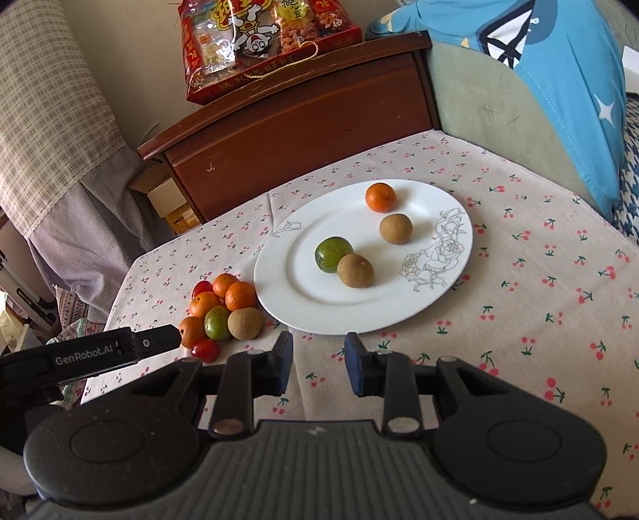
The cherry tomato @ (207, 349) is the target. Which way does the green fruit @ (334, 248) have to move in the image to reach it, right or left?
Left

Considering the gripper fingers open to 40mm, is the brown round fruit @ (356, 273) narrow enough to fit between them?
Yes

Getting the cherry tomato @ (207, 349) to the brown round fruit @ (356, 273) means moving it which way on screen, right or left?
Right

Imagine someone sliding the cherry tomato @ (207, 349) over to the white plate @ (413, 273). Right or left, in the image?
Right

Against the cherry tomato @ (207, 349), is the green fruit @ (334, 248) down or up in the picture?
Up

